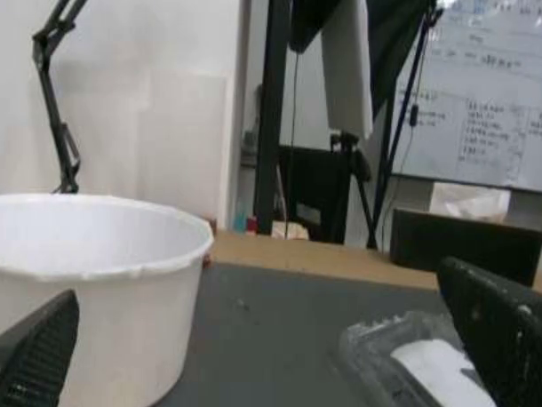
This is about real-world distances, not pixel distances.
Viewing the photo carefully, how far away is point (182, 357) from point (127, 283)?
0.103m

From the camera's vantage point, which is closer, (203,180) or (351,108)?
(203,180)

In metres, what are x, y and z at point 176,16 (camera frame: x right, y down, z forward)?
(-0.189, -0.278, 0.865)

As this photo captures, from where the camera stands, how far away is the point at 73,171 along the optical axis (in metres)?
0.728

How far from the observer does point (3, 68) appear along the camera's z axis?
0.854 m

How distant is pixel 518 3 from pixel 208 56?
2.618 metres

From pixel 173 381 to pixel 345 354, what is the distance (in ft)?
0.581

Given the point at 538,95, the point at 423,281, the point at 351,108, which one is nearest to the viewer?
the point at 423,281

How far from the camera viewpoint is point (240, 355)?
39.9 centimetres

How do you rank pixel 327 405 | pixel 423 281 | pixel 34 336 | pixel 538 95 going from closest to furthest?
pixel 34 336 → pixel 327 405 → pixel 423 281 → pixel 538 95

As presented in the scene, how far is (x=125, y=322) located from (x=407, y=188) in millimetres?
2972

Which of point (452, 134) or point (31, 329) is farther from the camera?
point (452, 134)

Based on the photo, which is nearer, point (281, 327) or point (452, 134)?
point (281, 327)

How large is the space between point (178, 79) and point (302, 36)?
553mm

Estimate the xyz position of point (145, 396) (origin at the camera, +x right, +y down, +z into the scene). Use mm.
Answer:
(-88, 101, 287)

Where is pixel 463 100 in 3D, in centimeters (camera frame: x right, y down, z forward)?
(119.0, -47.2, 289.2)

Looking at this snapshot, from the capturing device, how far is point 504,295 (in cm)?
9.9

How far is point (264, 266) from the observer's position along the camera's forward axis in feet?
2.275

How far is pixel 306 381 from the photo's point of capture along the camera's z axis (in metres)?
0.373

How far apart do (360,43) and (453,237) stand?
0.678m

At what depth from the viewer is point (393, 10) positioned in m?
1.450

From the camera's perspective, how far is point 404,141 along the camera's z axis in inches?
114.54

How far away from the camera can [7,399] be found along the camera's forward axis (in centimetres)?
7.3
